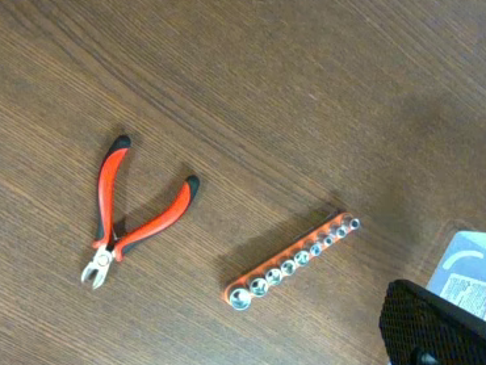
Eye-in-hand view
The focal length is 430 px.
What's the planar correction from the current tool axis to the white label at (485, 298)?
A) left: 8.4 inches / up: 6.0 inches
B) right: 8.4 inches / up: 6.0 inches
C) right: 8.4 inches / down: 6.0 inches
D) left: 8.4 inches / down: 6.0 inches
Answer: C)
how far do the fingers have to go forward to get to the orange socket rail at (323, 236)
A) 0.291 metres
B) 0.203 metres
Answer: B)
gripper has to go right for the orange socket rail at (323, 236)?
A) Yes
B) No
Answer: A)
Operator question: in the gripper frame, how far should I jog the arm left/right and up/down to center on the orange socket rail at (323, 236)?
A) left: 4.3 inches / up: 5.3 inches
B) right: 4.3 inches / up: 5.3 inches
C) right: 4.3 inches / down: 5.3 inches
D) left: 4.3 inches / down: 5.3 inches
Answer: C)
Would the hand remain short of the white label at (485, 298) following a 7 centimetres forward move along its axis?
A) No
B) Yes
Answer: B)
